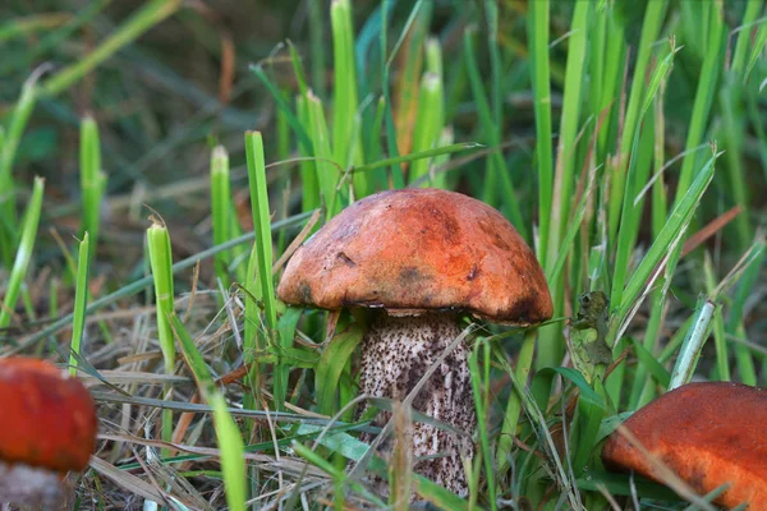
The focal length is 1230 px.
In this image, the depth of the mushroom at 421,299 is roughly 39.7 cm.
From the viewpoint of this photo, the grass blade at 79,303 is 43.5 cm away.
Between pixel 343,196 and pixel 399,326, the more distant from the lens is pixel 343,196.
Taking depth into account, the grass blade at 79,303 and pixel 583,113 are 22.2 cm apart.
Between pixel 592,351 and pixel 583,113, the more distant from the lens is pixel 583,113.
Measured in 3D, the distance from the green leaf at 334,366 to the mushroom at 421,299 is 6.0 cm.
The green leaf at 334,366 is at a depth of 44.2 cm.
